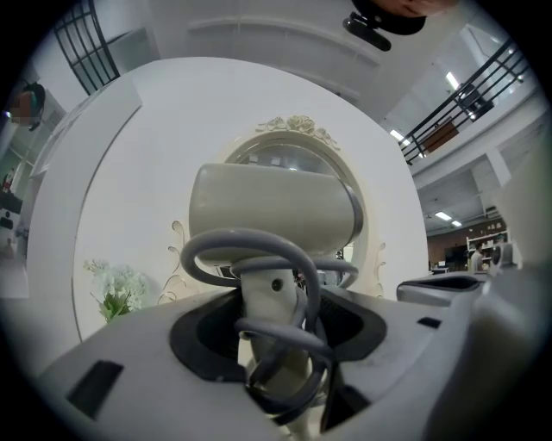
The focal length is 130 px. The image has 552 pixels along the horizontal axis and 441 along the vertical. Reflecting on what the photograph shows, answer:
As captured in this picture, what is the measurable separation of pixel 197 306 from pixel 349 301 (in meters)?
0.093

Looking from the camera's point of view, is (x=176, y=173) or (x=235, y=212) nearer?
(x=235, y=212)

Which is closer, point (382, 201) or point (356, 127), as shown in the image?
point (382, 201)

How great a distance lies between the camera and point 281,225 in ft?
0.271

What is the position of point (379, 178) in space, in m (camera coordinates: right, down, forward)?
(0.450, -0.191, 0.471)

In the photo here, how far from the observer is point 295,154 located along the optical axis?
435 millimetres

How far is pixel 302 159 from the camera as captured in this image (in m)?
0.437

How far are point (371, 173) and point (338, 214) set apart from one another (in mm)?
541

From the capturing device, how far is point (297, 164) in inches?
16.91

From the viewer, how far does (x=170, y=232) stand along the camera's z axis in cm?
26.0

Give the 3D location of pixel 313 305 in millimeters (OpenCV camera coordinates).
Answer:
(27, 63, 86)

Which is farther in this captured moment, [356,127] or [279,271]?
[356,127]

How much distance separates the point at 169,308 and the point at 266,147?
18.83 inches

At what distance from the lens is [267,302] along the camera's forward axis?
8.4 centimetres

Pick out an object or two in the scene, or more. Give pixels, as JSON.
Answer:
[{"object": "grey cord", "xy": [251, 238]}]

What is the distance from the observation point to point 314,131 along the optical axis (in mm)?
402

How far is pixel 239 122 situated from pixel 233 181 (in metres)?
0.454

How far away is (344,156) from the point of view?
1.350 ft
